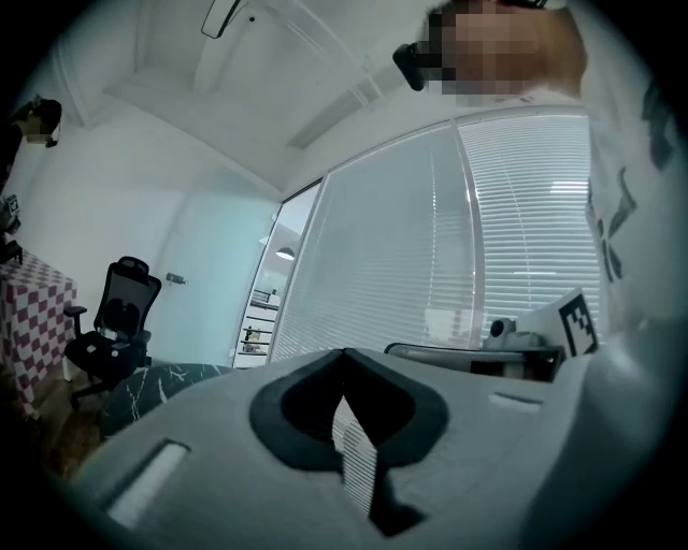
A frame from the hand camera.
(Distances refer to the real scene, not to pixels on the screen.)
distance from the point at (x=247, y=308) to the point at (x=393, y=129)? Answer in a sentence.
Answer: My estimate is 2372 mm.
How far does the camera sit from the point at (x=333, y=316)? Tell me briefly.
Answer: Approximately 819 mm.
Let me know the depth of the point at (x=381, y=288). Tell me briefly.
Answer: 702 mm or so.
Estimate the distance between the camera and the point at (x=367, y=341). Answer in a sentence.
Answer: The point at (x=367, y=341) sits about 658 mm away.
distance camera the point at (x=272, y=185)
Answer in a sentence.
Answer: I'd estimate 1967 mm.
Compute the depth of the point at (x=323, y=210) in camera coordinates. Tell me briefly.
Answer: 1242 mm from the camera.
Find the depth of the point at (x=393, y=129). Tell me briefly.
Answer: 1017 mm, roughly.
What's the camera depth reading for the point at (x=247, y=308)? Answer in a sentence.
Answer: The camera is 1795 mm from the point at (x=247, y=308).
